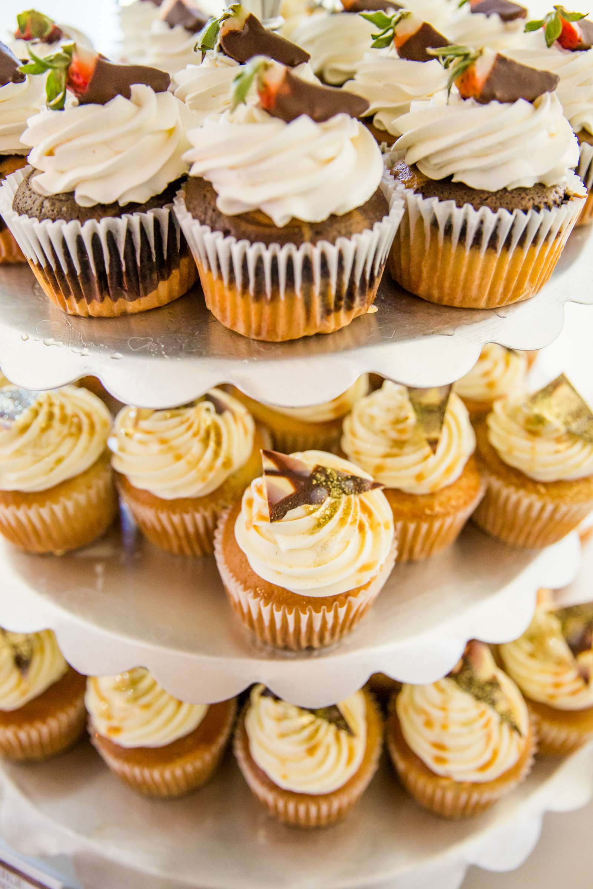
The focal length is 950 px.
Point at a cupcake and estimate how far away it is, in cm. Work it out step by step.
Location: (287, 209)
Endpoints: (282, 65), (292, 337)
Apparent span = sqrt((292 - 282)^2 + (337 - 65)^2) = 272 px
Actual span: about 8.6 cm
Depth = focal length * actual span / apparent span = 950 * 8.6 / 272 = 30.0 cm
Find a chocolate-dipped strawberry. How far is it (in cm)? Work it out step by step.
Location: (90, 76)
Endpoints: (20, 70), (170, 83)
Apparent span = sqrt((170 - 20)^2 + (83 - 70)^2) = 151 px
Actual span: about 4.8 cm
Depth = focal length * actual span / apparent span = 950 * 4.8 / 151 = 30.2 cm
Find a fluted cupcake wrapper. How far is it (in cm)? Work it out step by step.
Location: (284, 276)
Endpoints: (203, 283), (382, 269)
Apparent span = sqrt((382 - 203)^2 + (283 - 269)^2) = 180 px
Actual span: about 5.9 cm
Depth = focal length * actual span / apparent span = 950 * 5.9 / 180 = 31.1 cm
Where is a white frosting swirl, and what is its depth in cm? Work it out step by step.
Location: (285, 163)
Endpoints: (184, 156), (381, 172)
Apparent span = sqrt((381 - 184)^2 + (172 - 156)^2) = 198 px
Actual span: about 6.1 cm
Depth = focal length * actual span / apparent span = 950 * 6.1 / 198 = 29.3 cm
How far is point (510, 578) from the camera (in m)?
0.414
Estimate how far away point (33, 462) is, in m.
0.407
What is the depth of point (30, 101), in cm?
36.2
